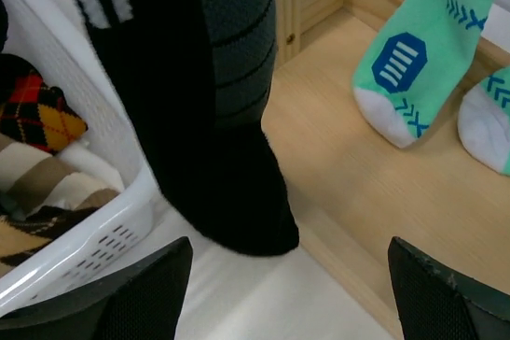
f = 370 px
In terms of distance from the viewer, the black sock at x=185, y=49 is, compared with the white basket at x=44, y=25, closer.
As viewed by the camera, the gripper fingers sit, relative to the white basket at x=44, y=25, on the right.
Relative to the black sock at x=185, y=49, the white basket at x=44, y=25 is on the left in the image.
